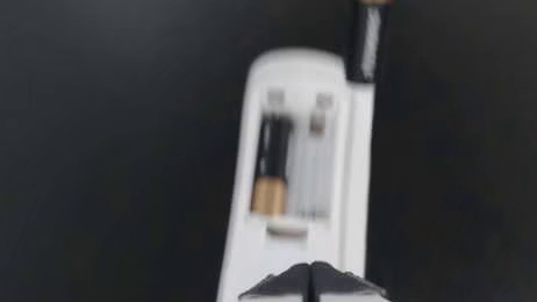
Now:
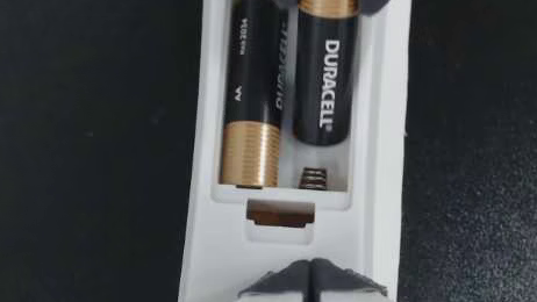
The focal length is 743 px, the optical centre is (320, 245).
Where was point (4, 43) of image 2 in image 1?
[111, 141]
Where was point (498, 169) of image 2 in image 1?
[430, 222]
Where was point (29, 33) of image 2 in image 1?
[128, 135]
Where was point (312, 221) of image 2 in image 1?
[308, 236]
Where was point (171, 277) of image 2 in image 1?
[212, 286]
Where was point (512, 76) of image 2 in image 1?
[438, 166]
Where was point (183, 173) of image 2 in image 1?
[223, 221]
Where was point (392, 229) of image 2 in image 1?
[360, 253]
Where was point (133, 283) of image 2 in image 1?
[186, 289]
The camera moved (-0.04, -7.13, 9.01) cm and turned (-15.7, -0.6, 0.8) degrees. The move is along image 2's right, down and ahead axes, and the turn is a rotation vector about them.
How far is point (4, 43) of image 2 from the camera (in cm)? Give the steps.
Same point in image 1: (111, 141)
Lens distortion: small
Corrected for the turn = (111, 141) rotated by (15.7, 0.6, -0.8) degrees = (100, -77)
Disparity in y = -77 - 43 = -120 px
Pixels from centre = -77 - 245 = -322 px
Depth = (focal length * move down - pixels from centre * move ahead) / disparity = (743 * (-7.13) - (-322) * 9.01) / (-120) = (-5297.59 - (-2901.22)) / (-120) = -2396.37 / (-120) = 20.0 cm
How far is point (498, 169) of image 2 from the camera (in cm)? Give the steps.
Same point in image 1: (430, 222)
Lens distortion: small
Corrected for the turn = (430, 222) rotated by (15.7, 0.6, -0.8) degrees = (442, 9)
Disparity in y = 9 - 169 = -160 px
Pixels from centre = 9 - 245 = -236 px
Depth = (focal length * move down - pixels from centre * move ahead) / disparity = (743 * (-7.13) - (-236) * 9.01) / (-160) = (-5297.59 - (-2126.36)) / (-160) = -3171.23 / (-160) = 19.8 cm
